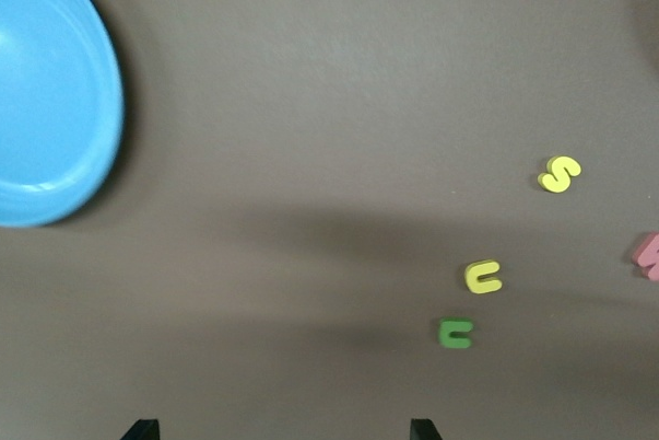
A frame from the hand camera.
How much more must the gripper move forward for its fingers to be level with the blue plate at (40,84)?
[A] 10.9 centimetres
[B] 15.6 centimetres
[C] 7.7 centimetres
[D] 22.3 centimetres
B
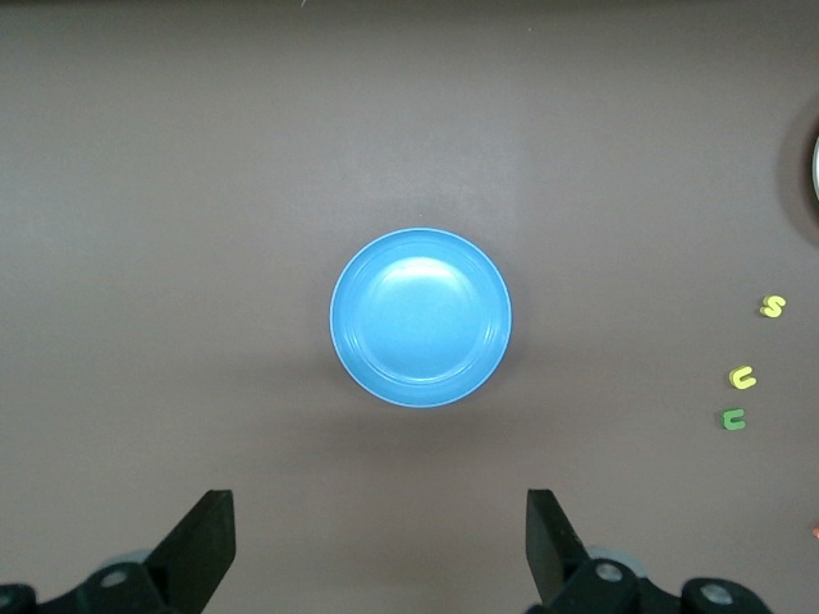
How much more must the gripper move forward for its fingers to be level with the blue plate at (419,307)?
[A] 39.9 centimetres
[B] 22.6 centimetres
A
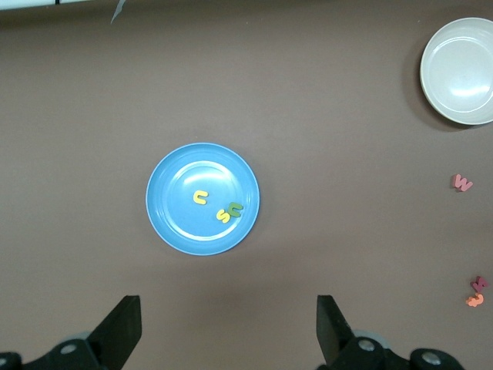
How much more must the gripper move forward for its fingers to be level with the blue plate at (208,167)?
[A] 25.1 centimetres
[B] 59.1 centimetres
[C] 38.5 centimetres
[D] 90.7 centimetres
C
